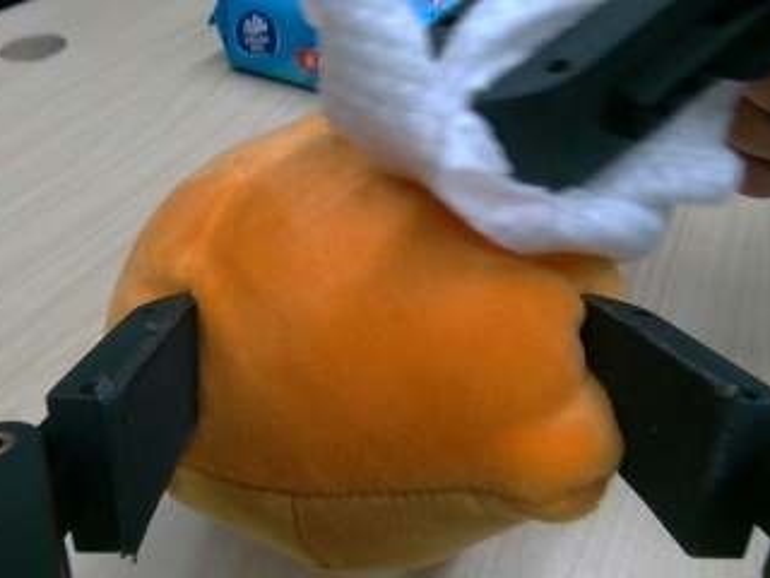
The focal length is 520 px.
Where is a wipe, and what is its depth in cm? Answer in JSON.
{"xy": [398, 90], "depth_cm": 7.0}
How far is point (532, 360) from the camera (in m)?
0.07
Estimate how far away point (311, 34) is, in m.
0.32
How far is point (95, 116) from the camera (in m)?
0.33
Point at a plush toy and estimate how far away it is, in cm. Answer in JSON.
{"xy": [407, 427], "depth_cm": 7.7}
